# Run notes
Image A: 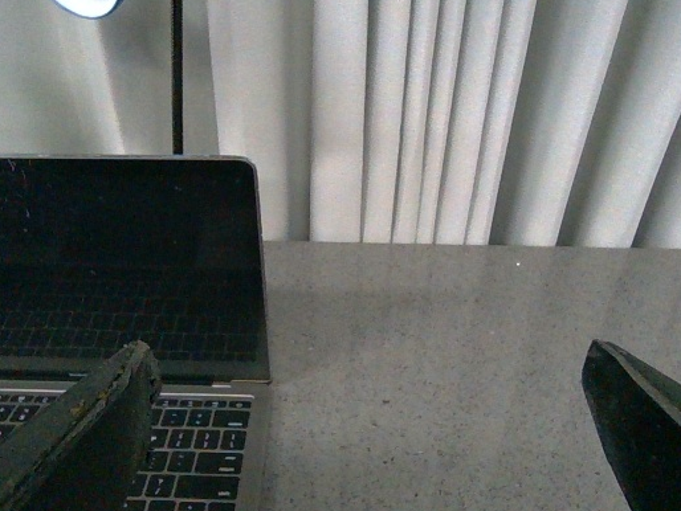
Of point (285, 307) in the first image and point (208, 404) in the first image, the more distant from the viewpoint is point (285, 307) in the first image.
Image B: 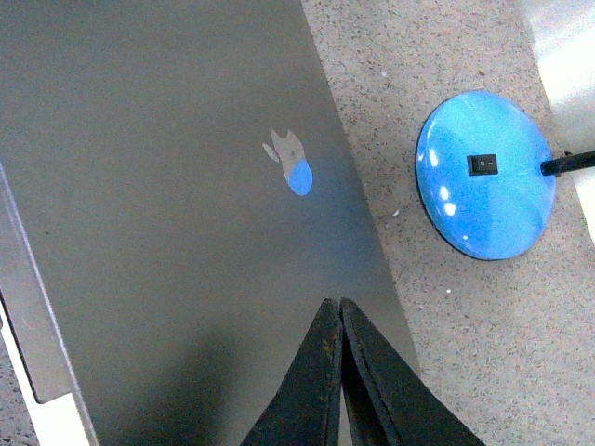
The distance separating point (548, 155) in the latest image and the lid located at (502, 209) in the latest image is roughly 7.2 cm.
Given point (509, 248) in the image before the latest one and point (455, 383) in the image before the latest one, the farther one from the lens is point (509, 248) in the image before the latest one.
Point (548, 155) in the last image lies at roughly 30.3 cm from the camera.
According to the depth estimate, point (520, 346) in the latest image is 30.0 cm from the camera.
